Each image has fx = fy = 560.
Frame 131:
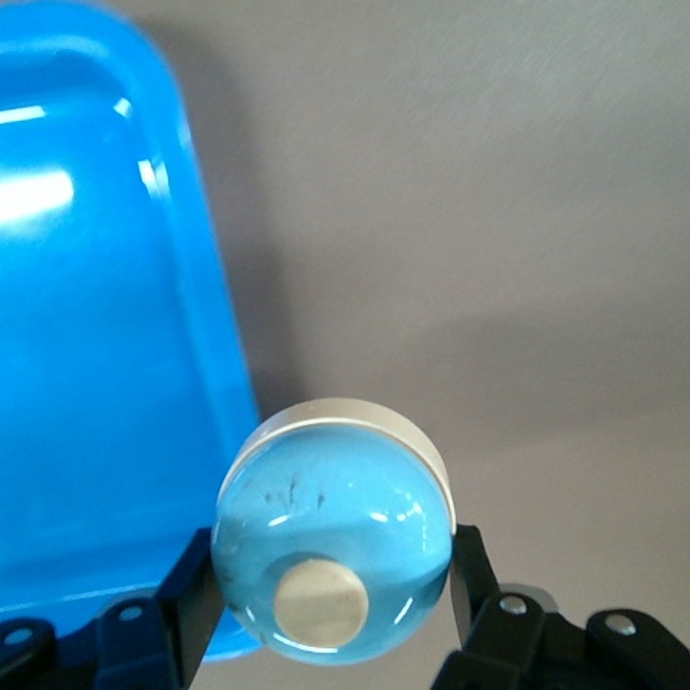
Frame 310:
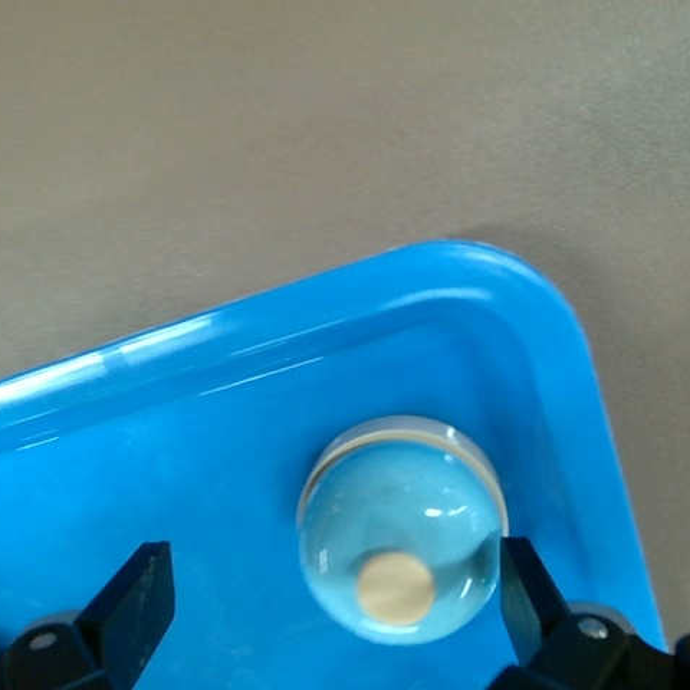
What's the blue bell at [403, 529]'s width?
5.9 cm.
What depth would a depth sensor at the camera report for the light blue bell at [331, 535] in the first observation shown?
12.0 cm.
